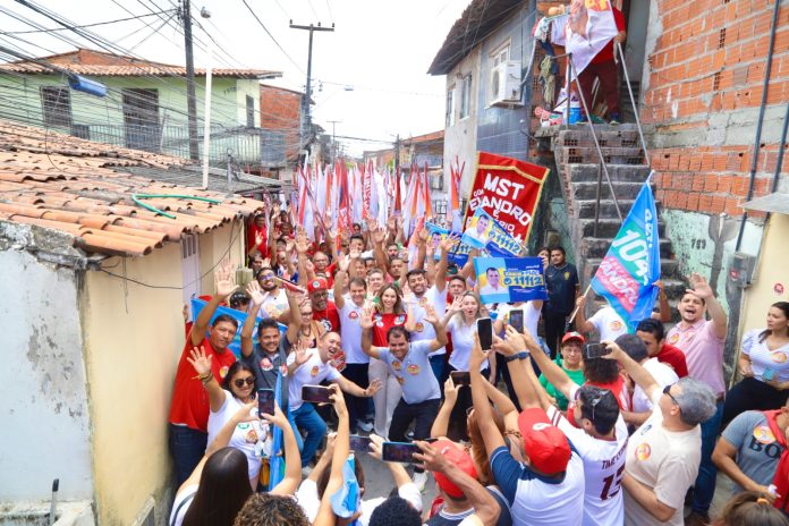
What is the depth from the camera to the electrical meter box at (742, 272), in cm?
532.0
